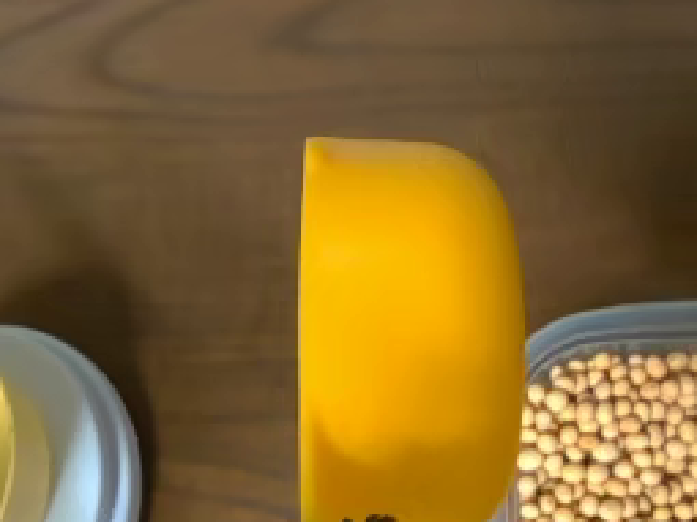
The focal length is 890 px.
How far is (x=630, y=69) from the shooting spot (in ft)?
1.314

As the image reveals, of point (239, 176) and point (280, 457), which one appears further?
point (239, 176)

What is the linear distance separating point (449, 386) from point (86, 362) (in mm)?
302

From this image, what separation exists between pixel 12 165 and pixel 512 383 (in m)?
0.400

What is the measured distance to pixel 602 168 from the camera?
38.6 centimetres

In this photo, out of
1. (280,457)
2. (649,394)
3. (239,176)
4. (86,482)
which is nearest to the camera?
(649,394)

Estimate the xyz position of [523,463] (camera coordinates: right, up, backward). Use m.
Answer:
(0.055, -0.065, -0.283)

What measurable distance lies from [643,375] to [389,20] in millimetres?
224

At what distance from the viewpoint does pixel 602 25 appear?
41.1 centimetres

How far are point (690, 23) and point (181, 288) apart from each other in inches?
10.01

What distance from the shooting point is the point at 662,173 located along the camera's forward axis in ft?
1.243

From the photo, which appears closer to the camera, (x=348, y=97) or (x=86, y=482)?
(x=86, y=482)

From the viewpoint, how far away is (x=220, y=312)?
1.311 feet

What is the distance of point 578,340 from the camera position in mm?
292

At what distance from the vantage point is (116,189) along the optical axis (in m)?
0.437

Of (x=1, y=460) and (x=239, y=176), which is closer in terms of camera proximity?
(x=1, y=460)

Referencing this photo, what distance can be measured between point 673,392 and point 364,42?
0.228 meters

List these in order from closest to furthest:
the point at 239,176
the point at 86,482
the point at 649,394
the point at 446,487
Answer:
the point at 446,487 → the point at 649,394 → the point at 86,482 → the point at 239,176

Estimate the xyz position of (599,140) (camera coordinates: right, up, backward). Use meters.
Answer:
(0.107, 0.051, -0.390)

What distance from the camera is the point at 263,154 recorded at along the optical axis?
1.393ft

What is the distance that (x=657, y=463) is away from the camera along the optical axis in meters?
0.288

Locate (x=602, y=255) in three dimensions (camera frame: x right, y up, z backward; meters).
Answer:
(0.104, 0.002, -0.372)

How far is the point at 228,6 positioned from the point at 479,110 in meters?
0.147
